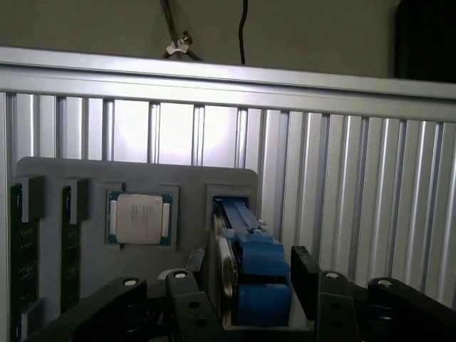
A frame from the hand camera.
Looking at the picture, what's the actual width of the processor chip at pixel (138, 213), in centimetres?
Roughly 4.2 cm
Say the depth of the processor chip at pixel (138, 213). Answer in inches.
Roughly 9.2 in
